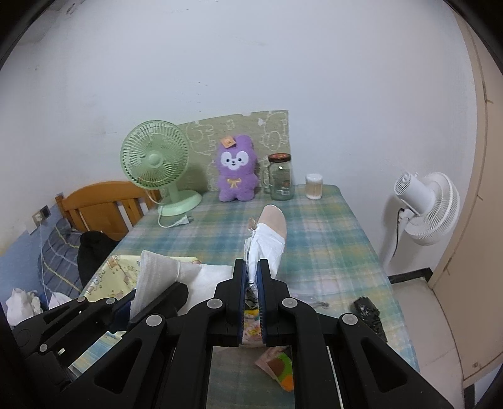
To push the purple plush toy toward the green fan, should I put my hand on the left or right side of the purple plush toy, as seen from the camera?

Right

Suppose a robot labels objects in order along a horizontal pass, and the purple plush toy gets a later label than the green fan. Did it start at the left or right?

Left

